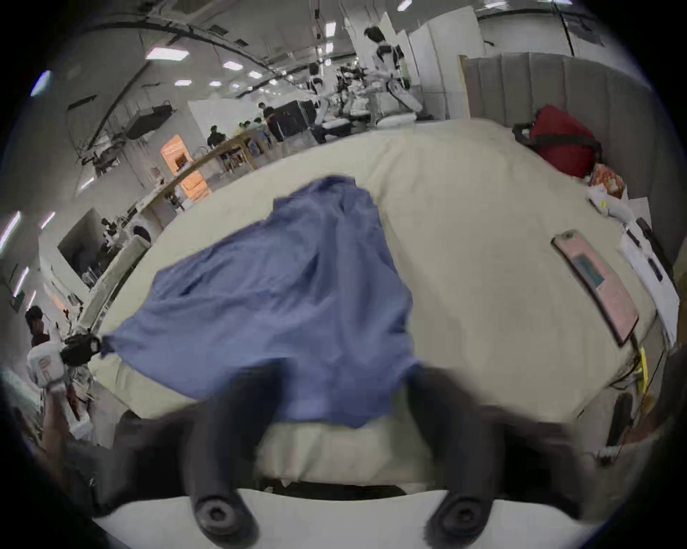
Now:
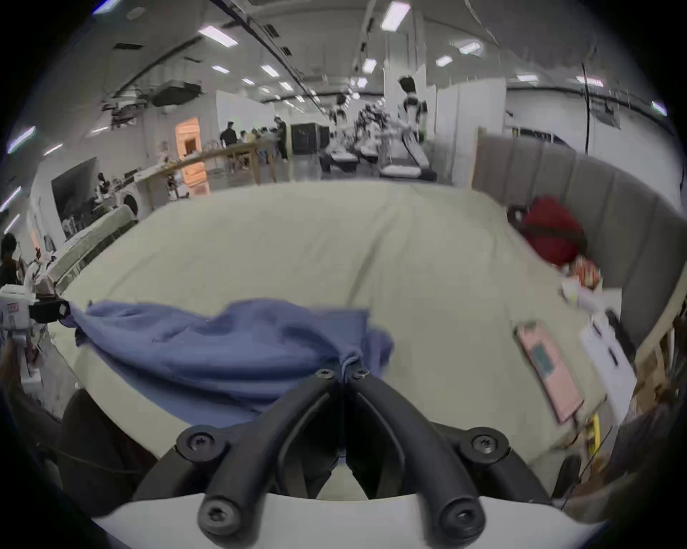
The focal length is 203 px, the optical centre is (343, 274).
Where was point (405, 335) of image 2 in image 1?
[435, 265]
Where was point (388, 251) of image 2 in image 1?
[398, 189]
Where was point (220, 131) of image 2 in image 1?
[206, 138]
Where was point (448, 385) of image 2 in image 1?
[496, 311]
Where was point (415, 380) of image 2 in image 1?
[457, 311]
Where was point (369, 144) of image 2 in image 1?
[357, 105]
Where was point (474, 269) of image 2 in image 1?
[494, 188]
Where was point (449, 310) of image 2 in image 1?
[477, 231]
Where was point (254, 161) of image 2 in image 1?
[247, 154]
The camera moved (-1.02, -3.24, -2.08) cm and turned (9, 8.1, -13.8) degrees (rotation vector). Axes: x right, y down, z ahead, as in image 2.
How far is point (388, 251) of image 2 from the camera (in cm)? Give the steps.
Match in image 1: (398, 189)
Lens distortion: too large to triangulate
Depth ≈ 39.5 cm
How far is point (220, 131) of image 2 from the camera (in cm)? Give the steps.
Match in image 1: (206, 138)
Lens distortion: too large to triangulate
Depth ≈ 469.2 cm
